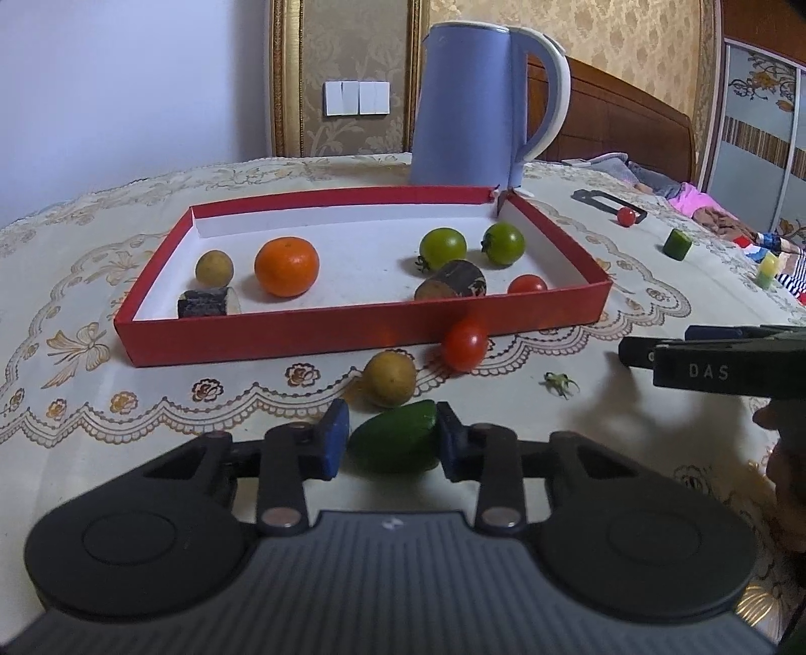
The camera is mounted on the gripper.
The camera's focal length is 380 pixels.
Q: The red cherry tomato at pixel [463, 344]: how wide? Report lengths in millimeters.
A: 23
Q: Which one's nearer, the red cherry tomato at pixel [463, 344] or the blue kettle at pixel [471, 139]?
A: red cherry tomato
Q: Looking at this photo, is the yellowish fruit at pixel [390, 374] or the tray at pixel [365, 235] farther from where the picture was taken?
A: tray
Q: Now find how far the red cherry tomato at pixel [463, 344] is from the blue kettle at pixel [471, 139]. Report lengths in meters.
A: 0.302
